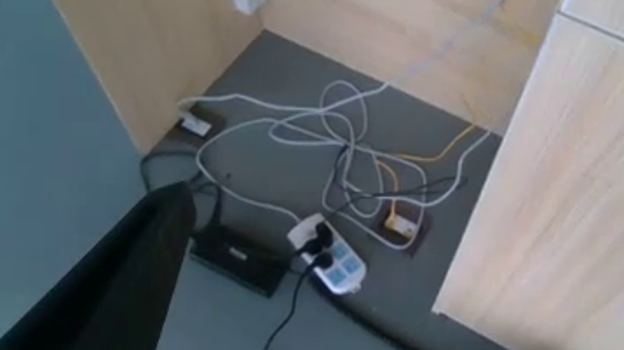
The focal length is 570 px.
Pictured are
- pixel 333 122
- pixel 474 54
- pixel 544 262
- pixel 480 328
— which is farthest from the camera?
pixel 333 122

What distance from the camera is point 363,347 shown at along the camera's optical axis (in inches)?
41.27

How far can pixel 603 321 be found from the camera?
29.65 inches

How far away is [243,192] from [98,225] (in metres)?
0.289

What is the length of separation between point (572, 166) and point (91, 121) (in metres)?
1.033

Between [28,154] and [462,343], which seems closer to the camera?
[462,343]

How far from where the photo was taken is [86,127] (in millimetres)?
1302

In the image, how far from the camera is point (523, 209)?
67.2cm

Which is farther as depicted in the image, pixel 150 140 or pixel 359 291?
pixel 150 140

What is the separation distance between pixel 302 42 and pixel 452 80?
14.84 inches

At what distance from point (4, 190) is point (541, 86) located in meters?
1.102

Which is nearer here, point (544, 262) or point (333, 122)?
point (544, 262)

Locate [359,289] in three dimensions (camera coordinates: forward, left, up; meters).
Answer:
(1.100, -0.092, -0.221)

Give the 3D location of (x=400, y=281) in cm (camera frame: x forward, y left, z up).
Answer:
(110.2, -16.9, -20.6)

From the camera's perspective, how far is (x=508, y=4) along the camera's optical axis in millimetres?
994

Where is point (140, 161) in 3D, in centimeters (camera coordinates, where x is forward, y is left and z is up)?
(126.3, 35.2, 2.5)

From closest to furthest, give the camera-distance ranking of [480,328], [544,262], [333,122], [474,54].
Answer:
[544,262]
[480,328]
[474,54]
[333,122]

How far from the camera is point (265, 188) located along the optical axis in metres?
1.207

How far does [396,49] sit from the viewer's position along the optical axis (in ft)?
4.009

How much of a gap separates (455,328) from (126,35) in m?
0.796

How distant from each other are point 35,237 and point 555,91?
102.9 centimetres

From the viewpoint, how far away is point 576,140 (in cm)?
54.7

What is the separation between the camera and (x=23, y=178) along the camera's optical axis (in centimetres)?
126.5
